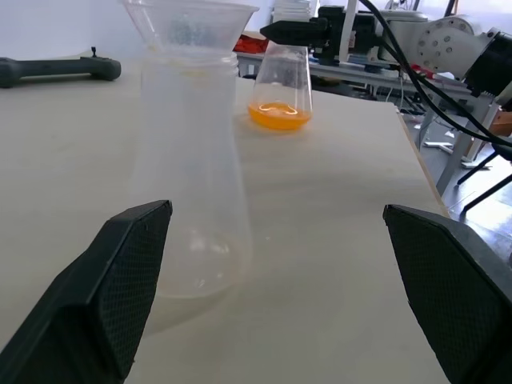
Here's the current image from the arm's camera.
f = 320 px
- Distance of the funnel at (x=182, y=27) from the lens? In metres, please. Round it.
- approx. 0.12 m
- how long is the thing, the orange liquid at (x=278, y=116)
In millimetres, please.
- approx. 91 mm
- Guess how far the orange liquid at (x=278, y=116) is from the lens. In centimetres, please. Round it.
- approx. 46 cm
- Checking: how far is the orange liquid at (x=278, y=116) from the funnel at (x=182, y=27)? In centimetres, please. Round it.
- approx. 34 cm
